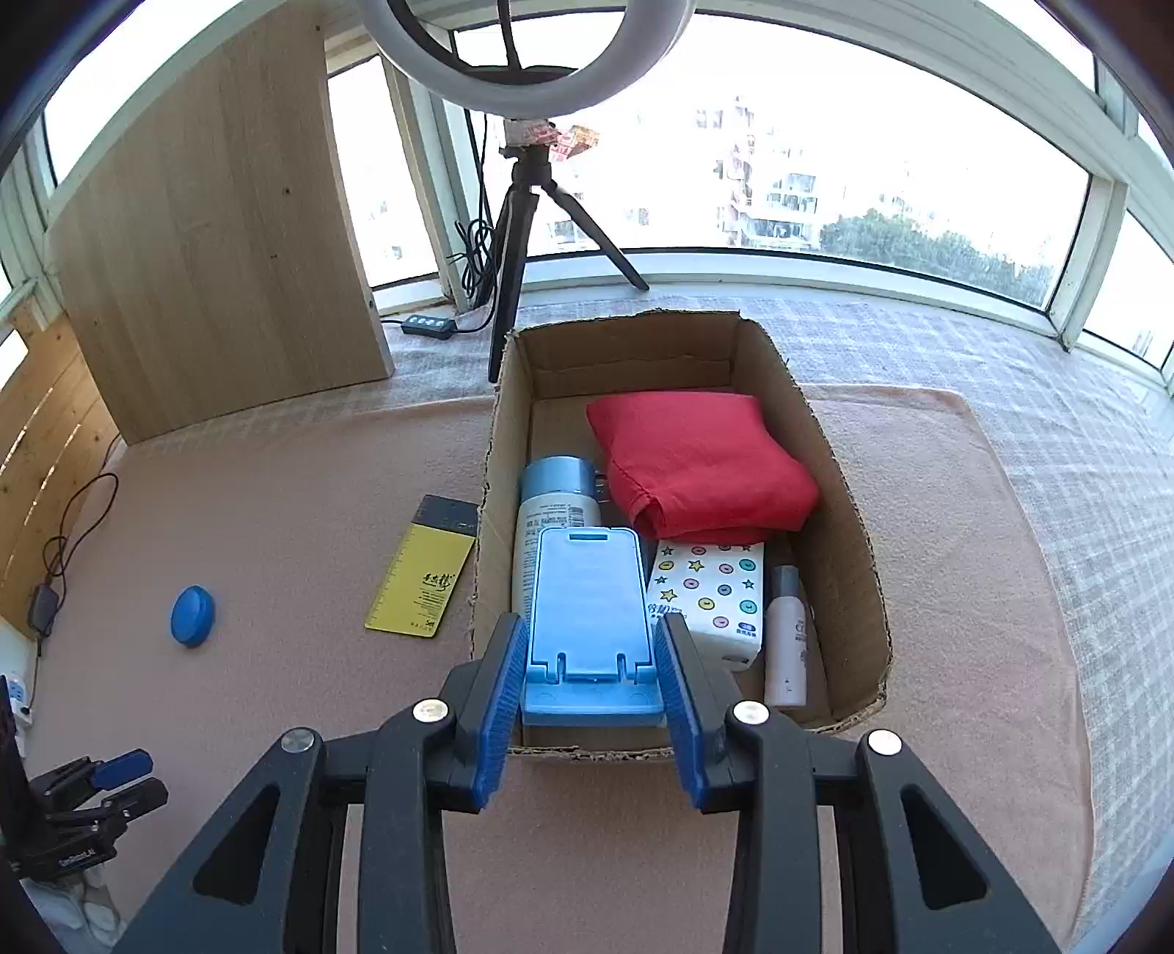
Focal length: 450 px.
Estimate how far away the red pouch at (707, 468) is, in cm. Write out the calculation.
Real span ≈ 10.2 cm
Opposite edges: (607, 468), (804, 468)
Span in pixels = 804 − 607 = 197 px
Distance from the camera = focal length × real span ÷ span in pixels = 450 × 10.2 ÷ 197 = 23.3 cm
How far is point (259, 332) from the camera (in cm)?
34.2
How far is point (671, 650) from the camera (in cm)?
9.8
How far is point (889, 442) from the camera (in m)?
0.29
